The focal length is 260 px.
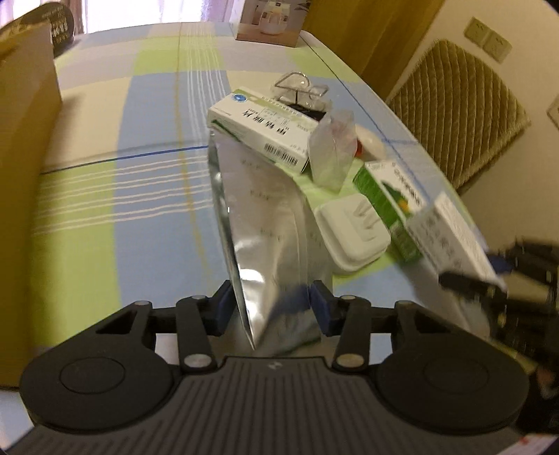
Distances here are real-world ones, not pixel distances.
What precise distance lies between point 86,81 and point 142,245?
0.995 ft

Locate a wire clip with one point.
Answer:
[297,84]

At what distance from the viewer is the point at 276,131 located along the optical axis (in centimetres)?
25.9

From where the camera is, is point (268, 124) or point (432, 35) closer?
point (268, 124)

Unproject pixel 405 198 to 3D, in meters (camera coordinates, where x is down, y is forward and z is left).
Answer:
(-0.024, 0.249, -0.136)

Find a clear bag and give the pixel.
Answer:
[332, 151]

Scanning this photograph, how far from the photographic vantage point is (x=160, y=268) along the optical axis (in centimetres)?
18.1

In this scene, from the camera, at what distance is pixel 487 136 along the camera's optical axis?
54.1 cm

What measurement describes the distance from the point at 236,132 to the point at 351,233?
15.6 cm

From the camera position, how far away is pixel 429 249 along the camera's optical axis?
186 mm

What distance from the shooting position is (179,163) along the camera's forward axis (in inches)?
9.32

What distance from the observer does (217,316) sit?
0.325 feet

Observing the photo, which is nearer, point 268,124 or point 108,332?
point 108,332

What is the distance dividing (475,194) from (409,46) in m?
0.593

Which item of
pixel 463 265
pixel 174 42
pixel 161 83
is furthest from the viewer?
pixel 174 42

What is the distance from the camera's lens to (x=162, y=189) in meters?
0.217

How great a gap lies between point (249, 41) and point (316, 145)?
1.183 feet

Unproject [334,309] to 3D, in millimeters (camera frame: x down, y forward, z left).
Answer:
(37, 103, -24)

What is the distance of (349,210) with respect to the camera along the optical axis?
0.726 feet
